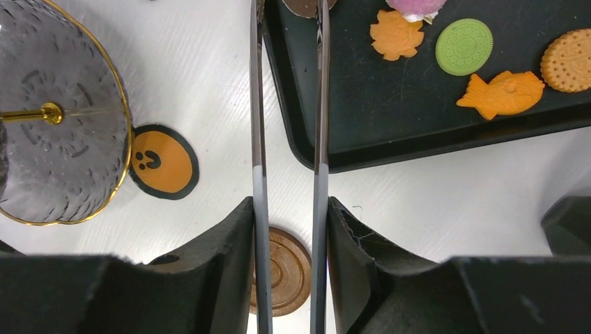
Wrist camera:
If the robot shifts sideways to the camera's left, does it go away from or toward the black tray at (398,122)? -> away from
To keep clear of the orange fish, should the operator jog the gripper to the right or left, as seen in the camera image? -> left
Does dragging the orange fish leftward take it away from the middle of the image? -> no
